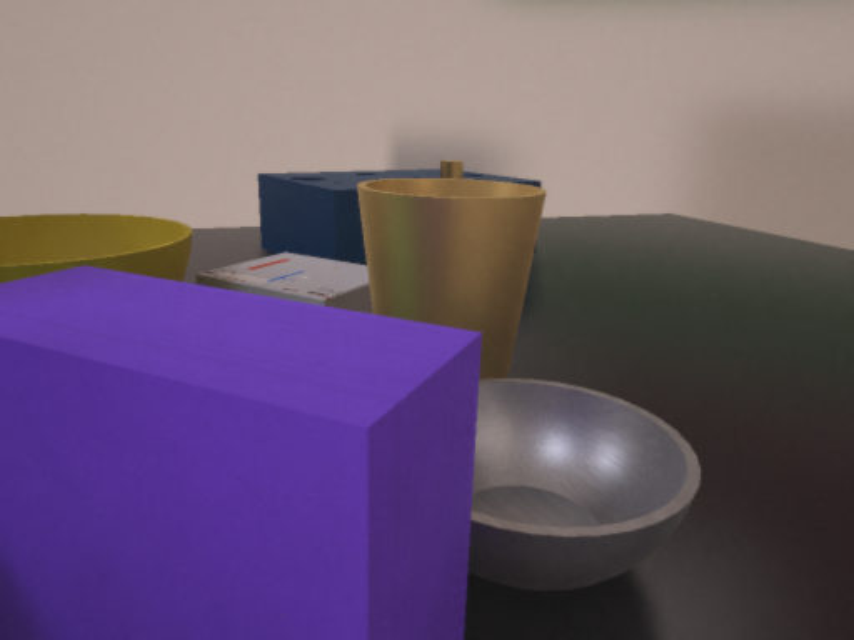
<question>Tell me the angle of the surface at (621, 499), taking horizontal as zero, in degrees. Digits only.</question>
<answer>49</answer>
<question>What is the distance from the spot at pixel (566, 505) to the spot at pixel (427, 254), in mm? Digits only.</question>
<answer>91</answer>
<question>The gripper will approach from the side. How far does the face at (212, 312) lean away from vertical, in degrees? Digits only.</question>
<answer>90</answer>
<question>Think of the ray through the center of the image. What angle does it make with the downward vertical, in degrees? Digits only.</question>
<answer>72</answer>
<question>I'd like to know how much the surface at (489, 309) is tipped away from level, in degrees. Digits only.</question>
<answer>83</answer>
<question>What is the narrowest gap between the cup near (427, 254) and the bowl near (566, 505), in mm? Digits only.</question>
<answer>25</answer>
